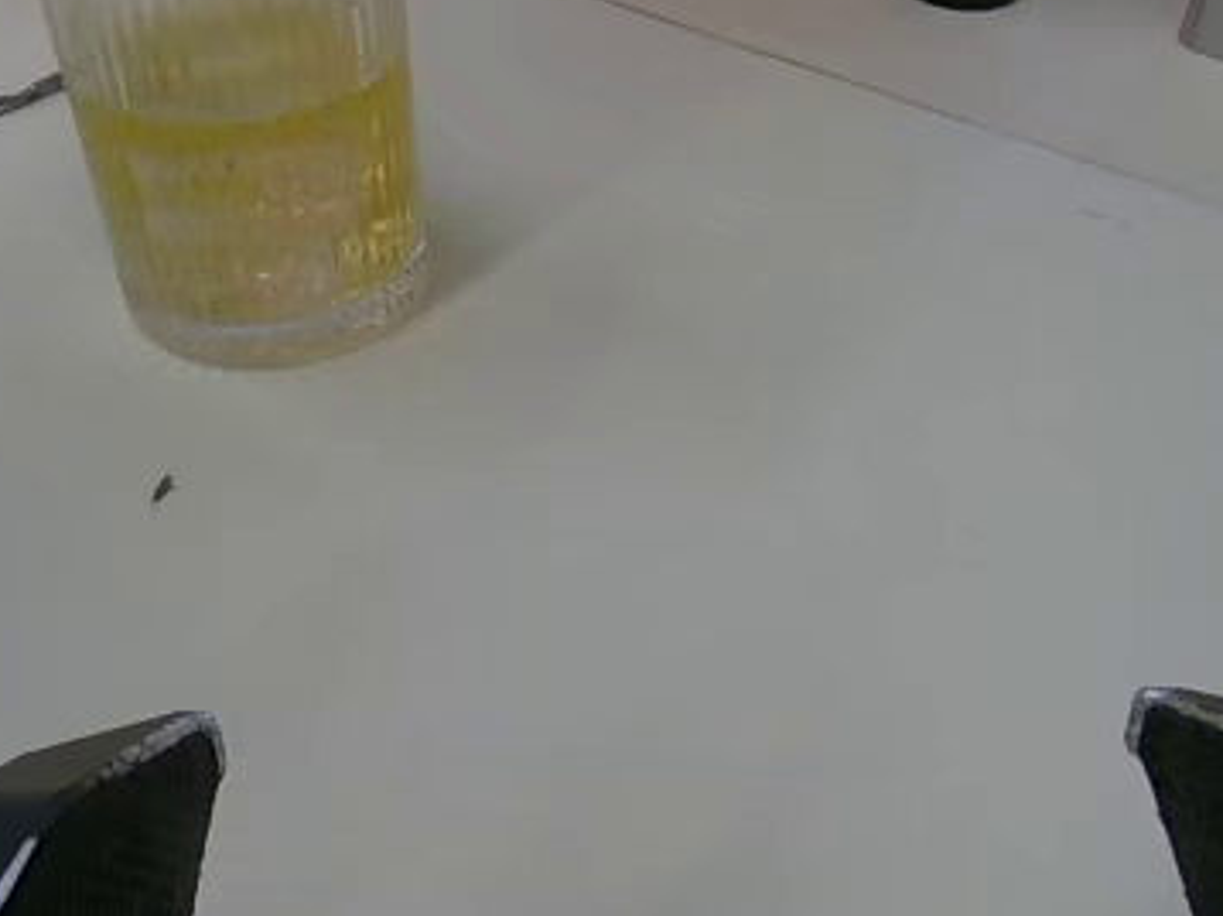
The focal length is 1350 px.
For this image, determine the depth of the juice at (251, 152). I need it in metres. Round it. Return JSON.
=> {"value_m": 0.25}
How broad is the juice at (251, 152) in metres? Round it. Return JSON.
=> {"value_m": 0.06}
